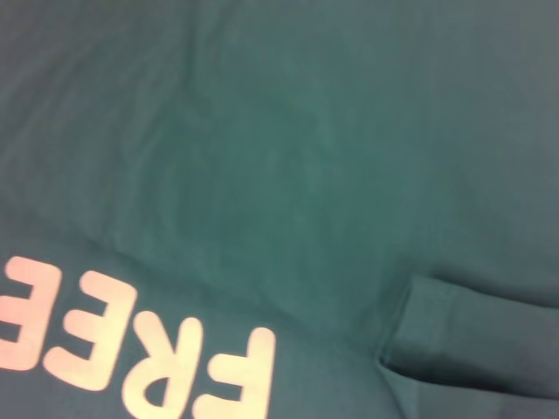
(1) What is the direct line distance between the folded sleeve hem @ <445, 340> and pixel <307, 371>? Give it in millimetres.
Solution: 66mm
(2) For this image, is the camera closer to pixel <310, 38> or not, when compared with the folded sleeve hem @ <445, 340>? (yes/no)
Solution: no
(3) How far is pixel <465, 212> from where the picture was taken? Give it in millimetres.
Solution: 265mm
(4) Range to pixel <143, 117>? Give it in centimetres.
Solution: 29.6cm
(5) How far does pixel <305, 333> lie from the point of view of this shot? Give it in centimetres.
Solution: 25.4cm
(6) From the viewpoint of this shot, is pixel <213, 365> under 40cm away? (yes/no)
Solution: yes
